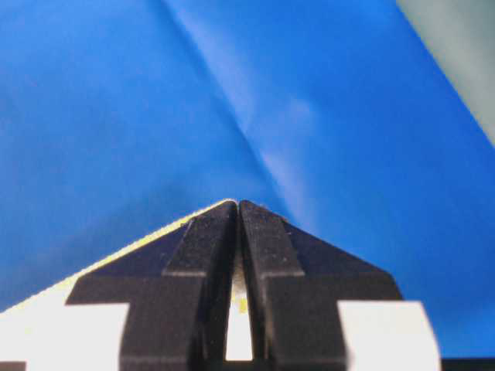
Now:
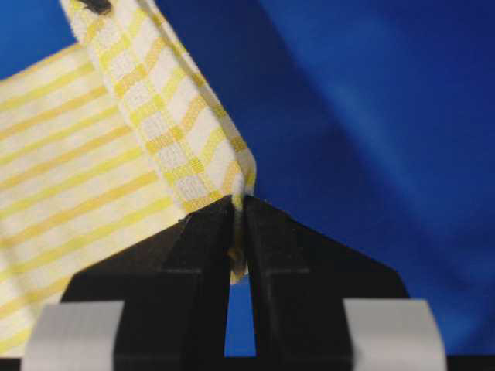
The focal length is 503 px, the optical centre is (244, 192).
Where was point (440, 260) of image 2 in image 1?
hidden
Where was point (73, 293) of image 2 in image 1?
on the gripper
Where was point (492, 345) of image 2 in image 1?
out of view
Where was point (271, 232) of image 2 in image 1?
on the gripper
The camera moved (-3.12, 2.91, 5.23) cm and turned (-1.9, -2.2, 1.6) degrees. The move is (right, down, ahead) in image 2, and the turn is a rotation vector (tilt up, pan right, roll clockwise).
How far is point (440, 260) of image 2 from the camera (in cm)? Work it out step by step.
In image 1: hidden, so can't triangulate
Depth by eye ≈ 21.3 cm
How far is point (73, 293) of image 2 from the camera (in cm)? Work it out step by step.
In image 1: it moves with the camera, so can't triangulate
Depth by eye ≈ 8.0 cm
